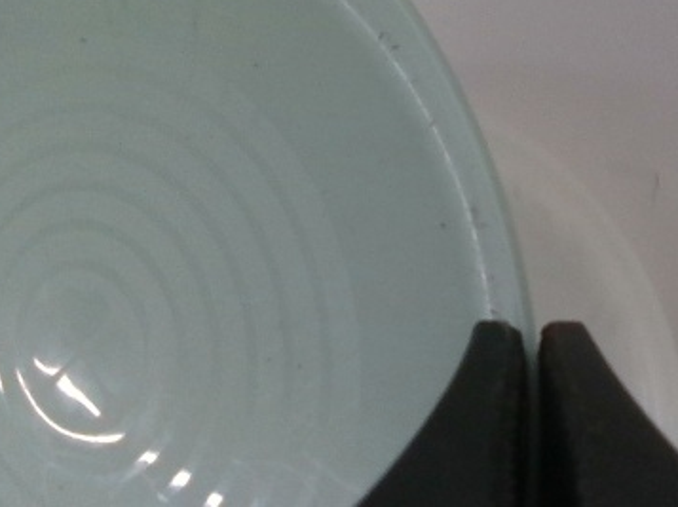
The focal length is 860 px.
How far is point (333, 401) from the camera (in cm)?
13.8
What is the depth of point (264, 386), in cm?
14.1
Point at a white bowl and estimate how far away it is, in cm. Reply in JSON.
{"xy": [621, 297], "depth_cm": 21.8}
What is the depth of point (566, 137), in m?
0.233
